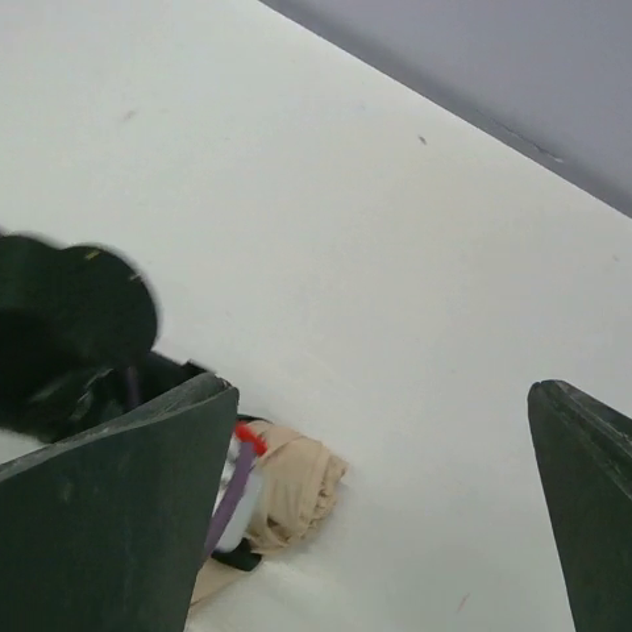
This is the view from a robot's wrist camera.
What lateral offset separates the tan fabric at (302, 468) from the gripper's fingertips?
Roughly 0.062 m to the left for the tan fabric at (302, 468).
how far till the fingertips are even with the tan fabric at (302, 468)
The tan fabric at (302, 468) is 0.098 m ahead.
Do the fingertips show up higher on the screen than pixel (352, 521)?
Yes.
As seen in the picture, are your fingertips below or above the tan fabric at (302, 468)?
In the picture, the fingertips are above the tan fabric at (302, 468).
